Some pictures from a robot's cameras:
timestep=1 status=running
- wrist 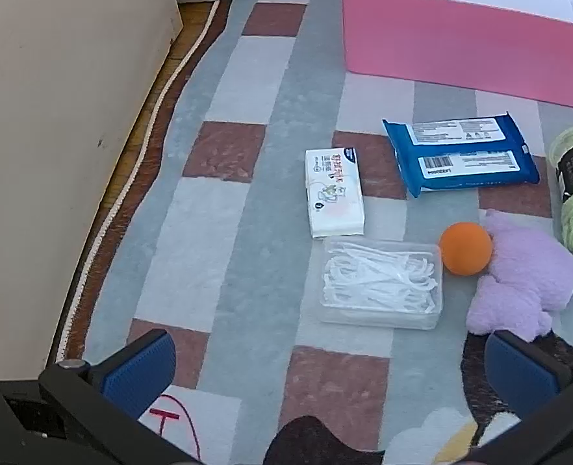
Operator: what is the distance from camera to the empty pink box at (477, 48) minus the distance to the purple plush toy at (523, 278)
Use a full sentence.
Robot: Compared with the purple plush toy at (523, 278), the empty pink box at (477, 48) is farther from the lens by 7.2 cm.
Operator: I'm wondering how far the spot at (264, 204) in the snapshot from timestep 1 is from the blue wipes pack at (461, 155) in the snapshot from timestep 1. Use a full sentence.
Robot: The distance from the blue wipes pack at (461, 155) in the snapshot from timestep 1 to the spot at (264, 204) in the snapshot from timestep 1 is 17.3 cm.
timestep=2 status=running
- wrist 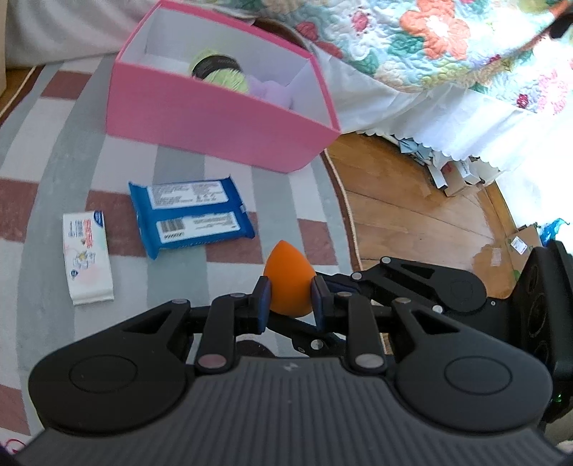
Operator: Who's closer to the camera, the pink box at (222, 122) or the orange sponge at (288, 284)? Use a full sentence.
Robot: Out of the pink box at (222, 122) and the orange sponge at (288, 284), closest to the camera is the orange sponge.
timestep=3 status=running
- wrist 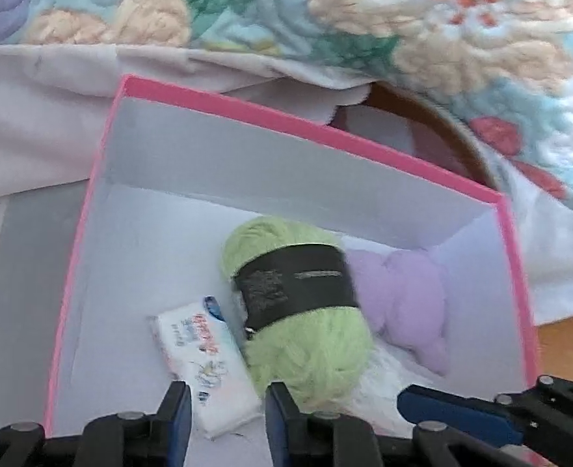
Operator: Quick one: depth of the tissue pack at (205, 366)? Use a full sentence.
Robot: The camera sees the tissue pack at (205, 366) at a depth of 28.2 cm.
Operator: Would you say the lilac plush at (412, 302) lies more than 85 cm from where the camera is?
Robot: No
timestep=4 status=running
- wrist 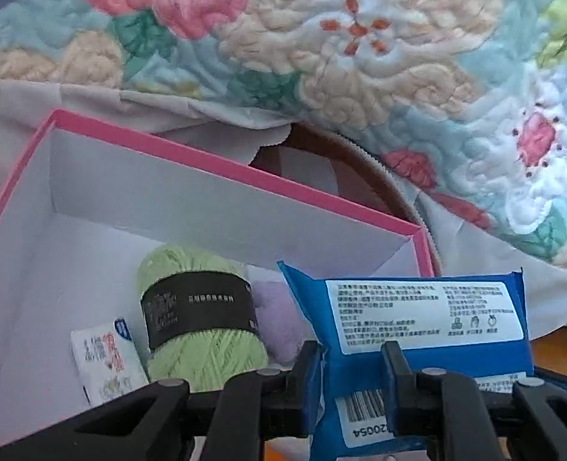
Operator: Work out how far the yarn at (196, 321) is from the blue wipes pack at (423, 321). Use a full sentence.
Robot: The segment joining the yarn at (196, 321) and the blue wipes pack at (423, 321) has a length of 14.3 cm.
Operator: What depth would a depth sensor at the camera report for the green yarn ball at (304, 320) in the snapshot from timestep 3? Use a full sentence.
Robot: As far as I can tell, the green yarn ball at (304, 320) in the snapshot from timestep 3 is 26.9 cm from the camera.
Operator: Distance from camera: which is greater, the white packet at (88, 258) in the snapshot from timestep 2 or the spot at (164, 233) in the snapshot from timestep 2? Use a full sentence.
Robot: Ranking the white packet at (88, 258) in the snapshot from timestep 2 and the spot at (164, 233) in the snapshot from timestep 2 by depth, the farther comes out as the spot at (164, 233) in the snapshot from timestep 2.
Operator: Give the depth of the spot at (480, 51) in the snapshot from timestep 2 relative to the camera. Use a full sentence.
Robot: Measured from the camera, the spot at (480, 51) in the snapshot from timestep 2 is 35.9 cm away.
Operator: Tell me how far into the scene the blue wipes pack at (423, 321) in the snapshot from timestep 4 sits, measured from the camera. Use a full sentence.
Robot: The estimated depth of the blue wipes pack at (423, 321) in the snapshot from timestep 4 from the camera is 16.0 cm.
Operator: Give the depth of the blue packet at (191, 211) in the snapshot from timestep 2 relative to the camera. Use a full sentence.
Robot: The distance from the camera to the blue packet at (191, 211) in the snapshot from timestep 2 is 26.1 cm.
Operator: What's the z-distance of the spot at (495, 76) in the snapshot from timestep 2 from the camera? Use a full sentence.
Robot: Looking through the camera, the spot at (495, 76) in the snapshot from timestep 2 is about 46.5 cm away.
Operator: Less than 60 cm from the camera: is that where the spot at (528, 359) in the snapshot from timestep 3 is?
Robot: Yes
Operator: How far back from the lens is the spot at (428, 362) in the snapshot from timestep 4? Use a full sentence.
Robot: Measured from the camera, the spot at (428, 362) in the snapshot from timestep 4 is 15.4 cm away.
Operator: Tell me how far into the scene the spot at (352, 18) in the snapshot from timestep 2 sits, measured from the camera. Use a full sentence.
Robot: The spot at (352, 18) in the snapshot from timestep 2 has a depth from the camera of 35.4 cm.
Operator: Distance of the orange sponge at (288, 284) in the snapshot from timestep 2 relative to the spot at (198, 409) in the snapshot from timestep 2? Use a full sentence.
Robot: The real-world distance between the spot at (198, 409) in the snapshot from timestep 2 and the orange sponge at (288, 284) in the snapshot from timestep 2 is approximately 11.5 cm.
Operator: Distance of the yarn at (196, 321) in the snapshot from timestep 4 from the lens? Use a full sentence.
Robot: The estimated depth of the yarn at (196, 321) in the snapshot from timestep 4 from the camera is 25.6 cm.
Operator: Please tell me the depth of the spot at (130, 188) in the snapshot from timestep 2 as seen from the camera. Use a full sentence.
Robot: The range from the camera to the spot at (130, 188) in the snapshot from timestep 2 is 23.3 cm.
